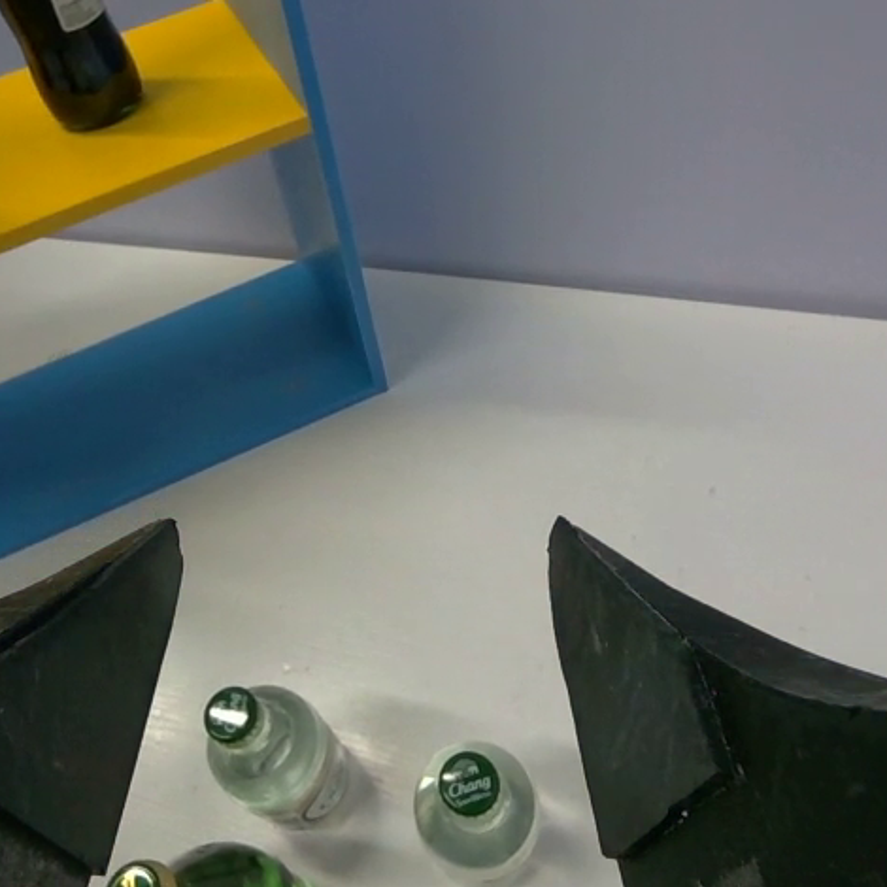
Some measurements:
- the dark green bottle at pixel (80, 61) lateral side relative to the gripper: left
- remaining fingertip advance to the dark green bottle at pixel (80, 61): 15 inches
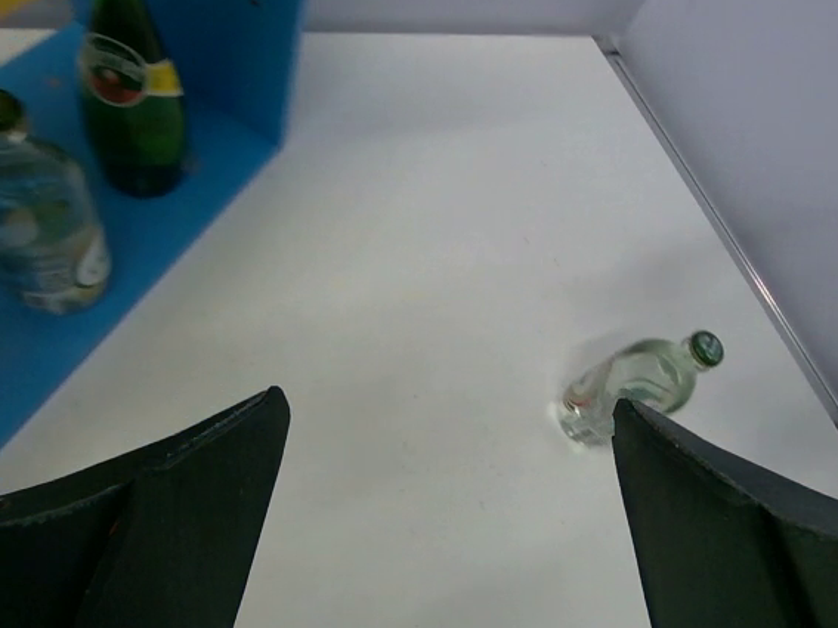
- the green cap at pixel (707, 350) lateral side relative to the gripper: right
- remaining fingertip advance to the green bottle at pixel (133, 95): 11 inches
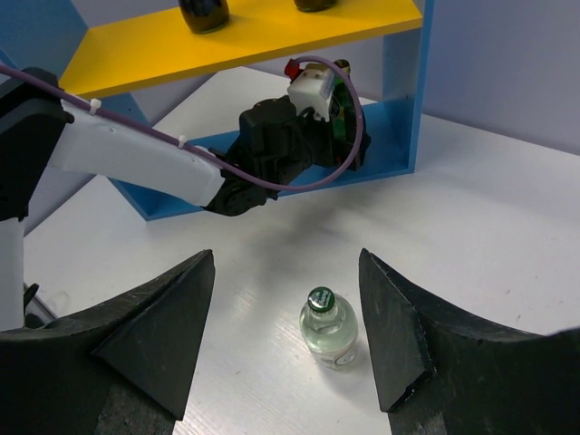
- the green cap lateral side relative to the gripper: right
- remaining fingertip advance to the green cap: 3 inches
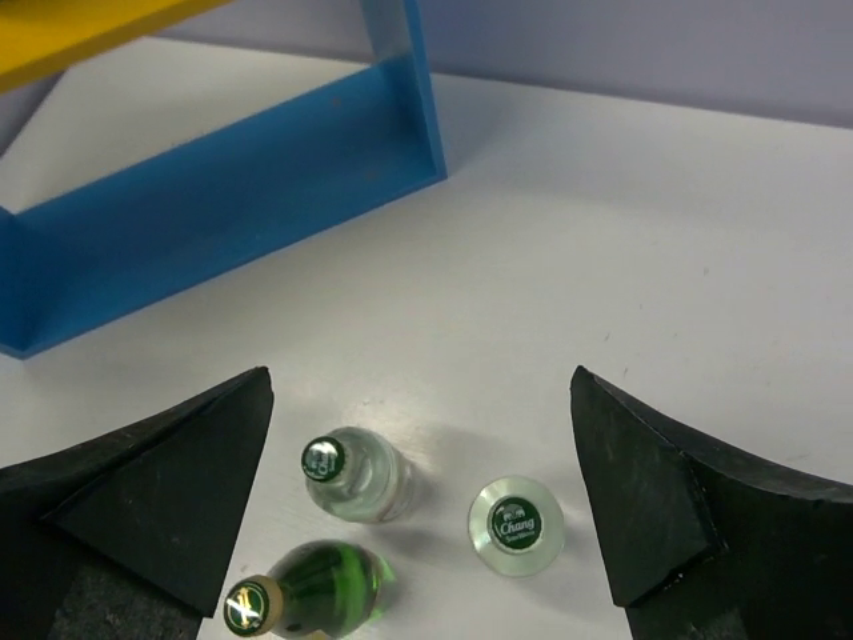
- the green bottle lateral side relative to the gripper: left
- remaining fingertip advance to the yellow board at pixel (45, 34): 11 inches
